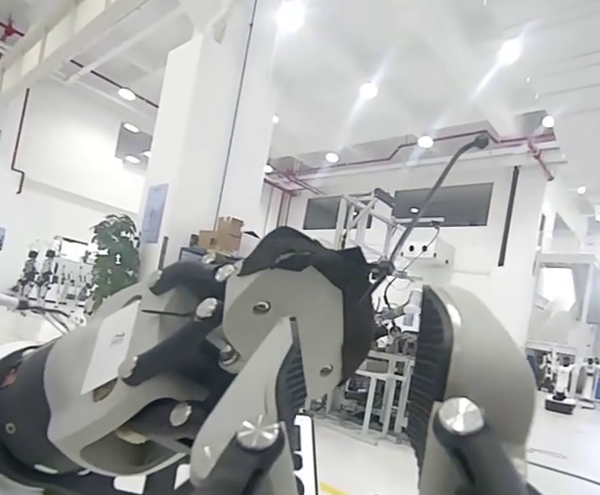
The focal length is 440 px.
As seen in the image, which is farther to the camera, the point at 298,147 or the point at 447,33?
the point at 298,147

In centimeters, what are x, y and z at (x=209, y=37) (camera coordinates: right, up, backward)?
(-96.5, 231.8, -565.8)

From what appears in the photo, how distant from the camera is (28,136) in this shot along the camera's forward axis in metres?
7.065

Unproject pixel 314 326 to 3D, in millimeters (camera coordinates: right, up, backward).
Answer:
(6, -28, -145)

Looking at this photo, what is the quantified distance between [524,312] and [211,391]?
6.667 meters

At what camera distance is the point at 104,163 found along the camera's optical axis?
7.320 m

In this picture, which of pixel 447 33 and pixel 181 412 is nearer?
pixel 181 412

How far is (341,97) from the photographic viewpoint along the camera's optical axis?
6.904 metres

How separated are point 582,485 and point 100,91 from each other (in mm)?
7987

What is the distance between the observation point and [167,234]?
5208 mm

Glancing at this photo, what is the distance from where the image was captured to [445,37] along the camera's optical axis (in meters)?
5.508

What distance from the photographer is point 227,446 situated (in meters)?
0.083

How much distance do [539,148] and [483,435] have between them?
23.417 feet

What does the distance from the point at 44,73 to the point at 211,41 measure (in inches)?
107.16

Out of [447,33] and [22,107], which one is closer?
[447,33]

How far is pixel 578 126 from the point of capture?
534.1 cm

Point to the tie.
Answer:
(439, 182)

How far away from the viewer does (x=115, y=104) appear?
7.564m
